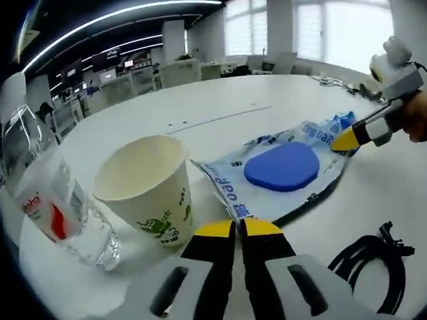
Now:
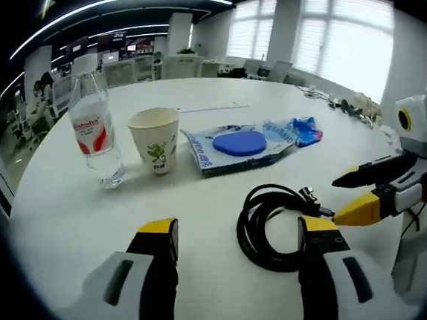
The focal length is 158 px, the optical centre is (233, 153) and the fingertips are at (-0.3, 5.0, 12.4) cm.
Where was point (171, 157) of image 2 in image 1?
[185, 223]
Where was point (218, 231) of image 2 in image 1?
out of view
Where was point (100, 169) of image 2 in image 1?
[82, 254]
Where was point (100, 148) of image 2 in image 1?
[66, 235]
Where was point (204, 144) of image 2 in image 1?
[233, 179]
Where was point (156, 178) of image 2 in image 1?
[169, 251]
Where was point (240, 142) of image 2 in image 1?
[285, 166]
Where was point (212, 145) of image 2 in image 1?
[245, 177]
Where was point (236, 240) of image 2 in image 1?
out of view
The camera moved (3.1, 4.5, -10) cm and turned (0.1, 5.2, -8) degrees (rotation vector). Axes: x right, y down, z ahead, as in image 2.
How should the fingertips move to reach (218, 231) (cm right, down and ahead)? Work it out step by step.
In image 1: out of view, so can't triangulate
Depth by eye ≈ 15.8 cm
Right of the camera ≈ -1.6 cm
Down from the camera ≈ 8.6 cm
Offset = (right, down, depth) - fingertips = (-1.6, 8.6, 15.8) - (-0.3, 5.0, 12.4) = (-1.3, 3.6, 3.4) cm
Would the fingertips close on that exact spot? no
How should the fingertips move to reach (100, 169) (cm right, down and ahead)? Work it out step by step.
In image 1: (82, 254)
Lens distortion: too large to triangulate
Depth by eye ≈ 14.8 cm
Right of the camera ≈ -17.2 cm
Down from the camera ≈ 2.1 cm
Offset = (right, down, depth) - fingertips = (-17.2, 2.1, 14.8) - (-0.3, 5.0, 12.4) = (-16.9, -2.9, 2.4) cm
Would the fingertips close on that exact spot? no
